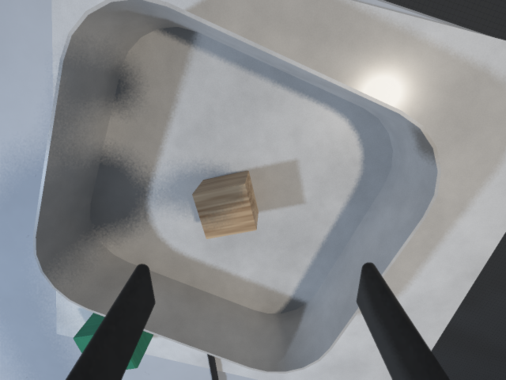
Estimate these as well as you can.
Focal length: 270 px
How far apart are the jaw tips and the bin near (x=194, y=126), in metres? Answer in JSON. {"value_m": 0.17}
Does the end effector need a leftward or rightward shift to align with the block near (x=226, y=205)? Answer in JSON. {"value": "left"}
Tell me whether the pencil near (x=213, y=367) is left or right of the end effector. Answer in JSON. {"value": "left"}
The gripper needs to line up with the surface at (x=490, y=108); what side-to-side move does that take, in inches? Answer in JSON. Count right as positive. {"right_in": 8}
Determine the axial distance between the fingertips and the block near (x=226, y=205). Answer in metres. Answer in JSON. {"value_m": 0.12}
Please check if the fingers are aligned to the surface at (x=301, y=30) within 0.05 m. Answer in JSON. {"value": false}
